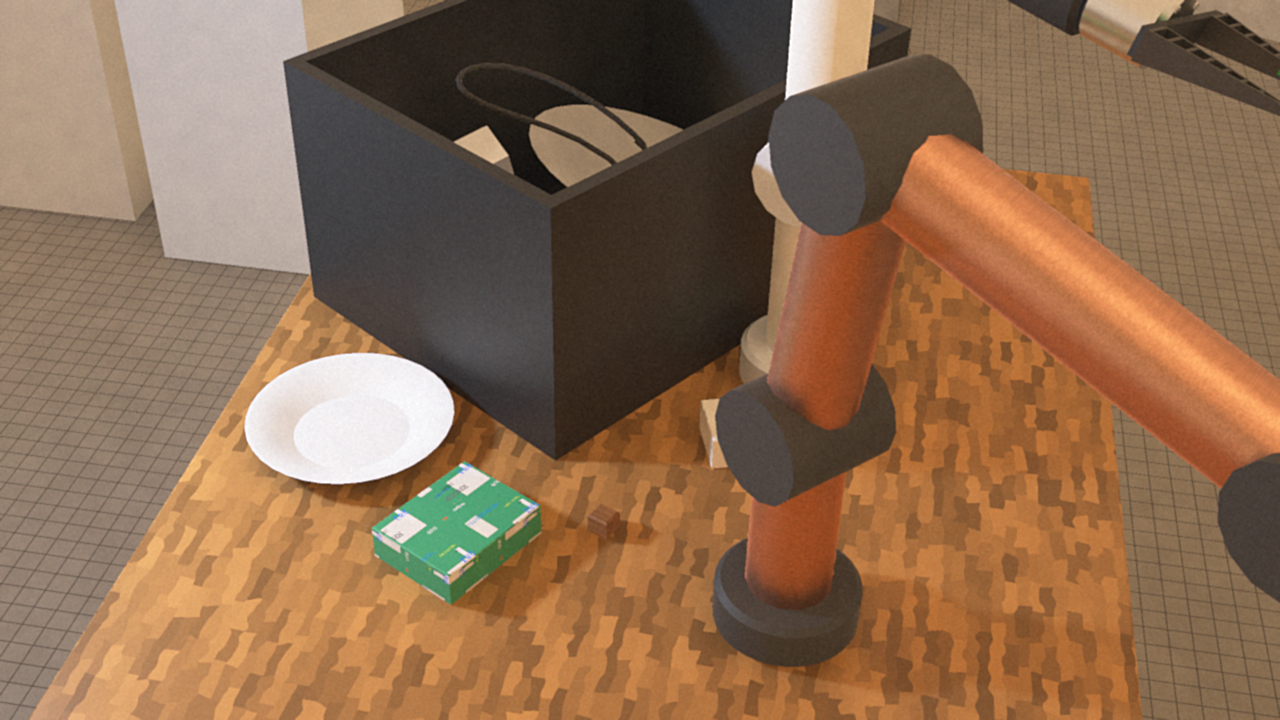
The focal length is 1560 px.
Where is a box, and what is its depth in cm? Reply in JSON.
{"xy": [457, 531], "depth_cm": 105.9}
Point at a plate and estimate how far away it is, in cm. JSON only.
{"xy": [349, 418], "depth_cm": 119.1}
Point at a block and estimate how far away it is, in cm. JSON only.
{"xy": [603, 521], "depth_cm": 108.7}
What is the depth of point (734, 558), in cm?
103.3
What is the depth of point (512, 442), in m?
1.178
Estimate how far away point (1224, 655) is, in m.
1.965
